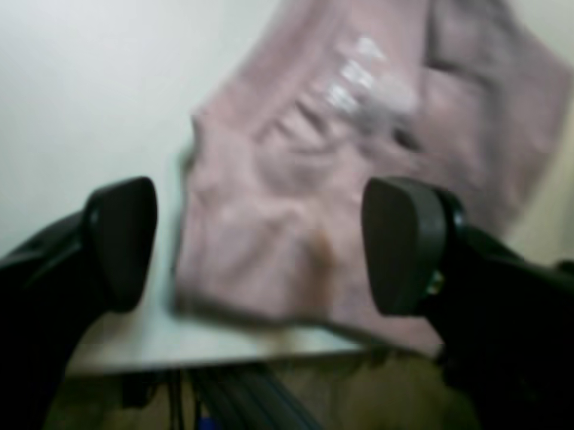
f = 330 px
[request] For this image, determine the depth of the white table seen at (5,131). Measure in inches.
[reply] 4.4 in
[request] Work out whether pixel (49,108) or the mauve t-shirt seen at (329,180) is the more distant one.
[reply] The mauve t-shirt seen at (329,180)
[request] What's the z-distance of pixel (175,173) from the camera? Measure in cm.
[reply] 14.4 cm
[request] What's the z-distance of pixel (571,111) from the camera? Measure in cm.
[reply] 32.0 cm
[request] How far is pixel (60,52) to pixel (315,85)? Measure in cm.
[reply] 11.6 cm
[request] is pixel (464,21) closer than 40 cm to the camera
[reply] Yes
